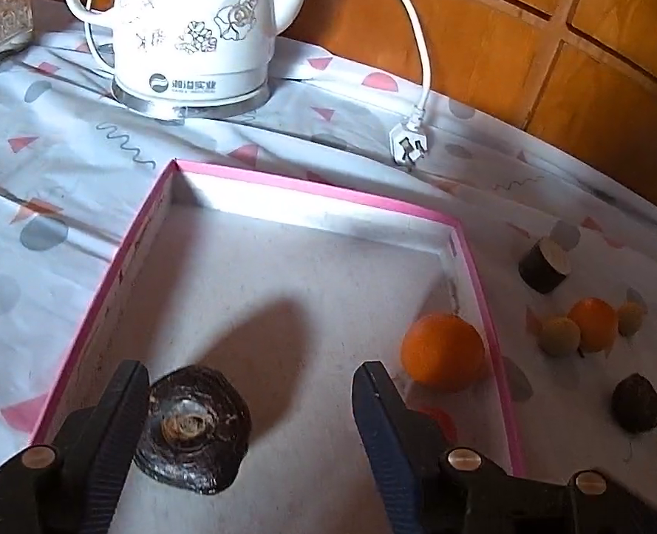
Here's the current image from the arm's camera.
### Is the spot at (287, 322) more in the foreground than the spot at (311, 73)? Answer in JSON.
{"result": true}

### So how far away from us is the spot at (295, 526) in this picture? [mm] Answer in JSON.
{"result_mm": 158}

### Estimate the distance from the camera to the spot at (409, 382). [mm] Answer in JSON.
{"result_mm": 222}

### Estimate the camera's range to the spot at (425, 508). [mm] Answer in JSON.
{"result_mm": 70}

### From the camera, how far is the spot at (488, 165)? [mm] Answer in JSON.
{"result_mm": 432}

